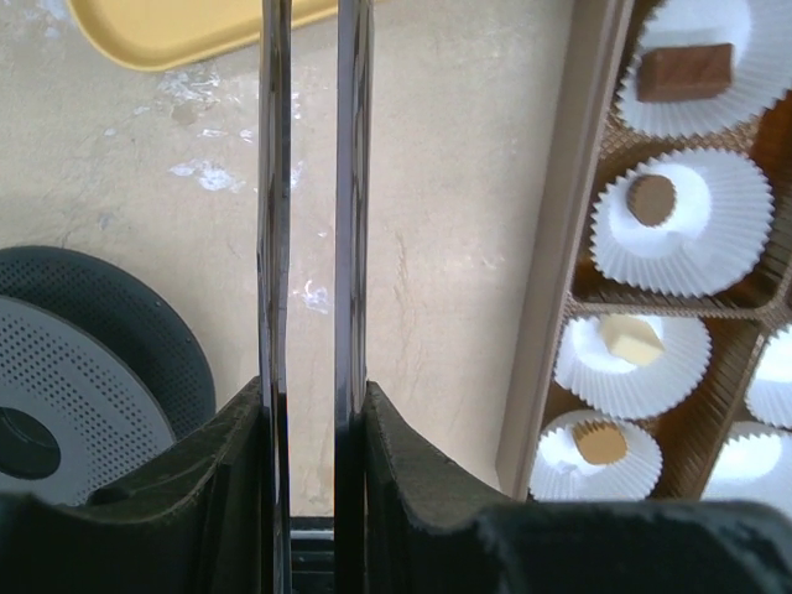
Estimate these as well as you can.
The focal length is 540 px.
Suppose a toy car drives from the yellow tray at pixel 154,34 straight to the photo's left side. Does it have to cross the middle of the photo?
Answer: no
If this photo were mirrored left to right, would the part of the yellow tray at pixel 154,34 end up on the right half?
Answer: yes
